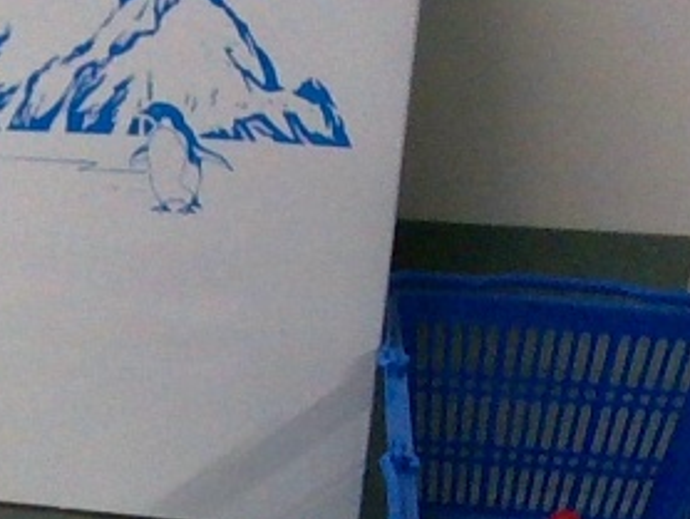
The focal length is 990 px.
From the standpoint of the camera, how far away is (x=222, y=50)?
68.5cm

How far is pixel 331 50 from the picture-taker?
687 millimetres

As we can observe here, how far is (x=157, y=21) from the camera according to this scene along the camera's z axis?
676mm

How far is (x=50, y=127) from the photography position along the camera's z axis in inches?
27.77

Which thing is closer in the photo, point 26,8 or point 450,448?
point 26,8

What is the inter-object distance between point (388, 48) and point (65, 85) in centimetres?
22.4

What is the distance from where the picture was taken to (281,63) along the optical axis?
2.262ft

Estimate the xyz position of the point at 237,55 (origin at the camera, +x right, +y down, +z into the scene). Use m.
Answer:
(-0.075, -0.138, 0.687)

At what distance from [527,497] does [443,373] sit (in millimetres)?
162

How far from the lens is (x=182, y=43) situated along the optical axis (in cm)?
68.2

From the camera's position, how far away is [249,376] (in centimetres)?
79.1

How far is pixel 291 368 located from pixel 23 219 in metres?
0.239

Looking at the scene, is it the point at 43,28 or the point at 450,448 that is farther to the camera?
the point at 450,448

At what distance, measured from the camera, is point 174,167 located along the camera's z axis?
71.9 centimetres

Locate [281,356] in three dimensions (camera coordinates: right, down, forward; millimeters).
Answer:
(-51, 77, 784)

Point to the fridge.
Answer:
(53,329)

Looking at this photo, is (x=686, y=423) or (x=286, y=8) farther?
(x=686, y=423)

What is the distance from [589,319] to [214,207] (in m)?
0.363
